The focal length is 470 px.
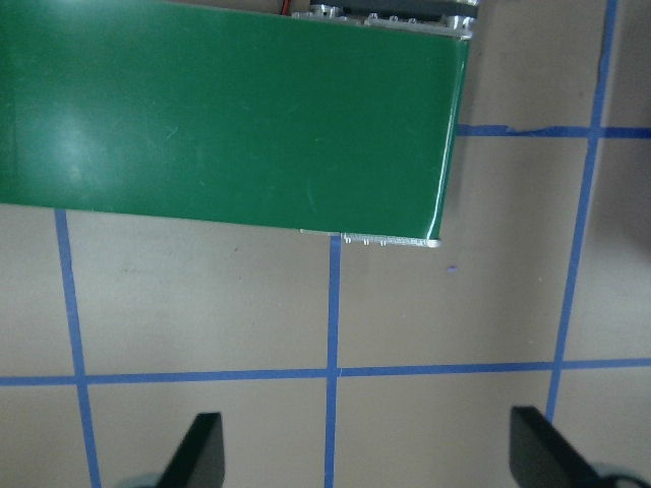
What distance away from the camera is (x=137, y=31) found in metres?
0.319

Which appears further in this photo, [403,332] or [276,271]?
[403,332]

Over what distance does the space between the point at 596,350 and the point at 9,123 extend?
1.886 feet

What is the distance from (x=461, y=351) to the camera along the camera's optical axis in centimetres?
48.8

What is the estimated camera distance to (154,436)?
485 millimetres

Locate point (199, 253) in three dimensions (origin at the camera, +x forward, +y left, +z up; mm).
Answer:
(436, 122, -12)

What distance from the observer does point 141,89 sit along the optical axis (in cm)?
32.9

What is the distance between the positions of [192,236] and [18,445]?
0.289m

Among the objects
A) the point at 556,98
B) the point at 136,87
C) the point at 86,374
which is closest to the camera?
the point at 136,87

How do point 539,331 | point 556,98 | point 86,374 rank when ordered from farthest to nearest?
point 539,331 → point 86,374 → point 556,98

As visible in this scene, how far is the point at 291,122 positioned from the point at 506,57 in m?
0.210

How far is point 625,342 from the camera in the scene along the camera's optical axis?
19.80 inches

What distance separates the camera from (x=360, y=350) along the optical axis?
478 millimetres

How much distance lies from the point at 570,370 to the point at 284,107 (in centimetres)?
41.1

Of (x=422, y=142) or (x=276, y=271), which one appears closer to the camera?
(x=422, y=142)

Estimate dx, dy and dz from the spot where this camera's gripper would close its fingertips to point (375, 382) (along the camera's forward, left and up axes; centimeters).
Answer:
(33.0, -3.5, -8.8)

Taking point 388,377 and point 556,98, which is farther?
point 388,377

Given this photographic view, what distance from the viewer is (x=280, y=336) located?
46.6 cm

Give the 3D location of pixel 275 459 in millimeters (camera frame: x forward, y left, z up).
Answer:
(505, 61, -235)

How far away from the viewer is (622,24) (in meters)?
0.414

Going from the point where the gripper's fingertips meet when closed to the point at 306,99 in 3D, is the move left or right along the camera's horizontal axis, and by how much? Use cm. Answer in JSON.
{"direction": "left", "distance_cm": 2.9}

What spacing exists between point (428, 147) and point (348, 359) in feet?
0.772

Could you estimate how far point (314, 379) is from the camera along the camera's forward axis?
0.482 metres

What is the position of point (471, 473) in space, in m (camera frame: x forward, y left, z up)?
(0.533, -0.159, -0.264)

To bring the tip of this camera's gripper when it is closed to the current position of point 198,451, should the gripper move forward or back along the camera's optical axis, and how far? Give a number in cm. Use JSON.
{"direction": "back", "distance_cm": 4.0}

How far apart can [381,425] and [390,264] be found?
18.2 centimetres

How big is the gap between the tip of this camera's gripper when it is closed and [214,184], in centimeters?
23.7
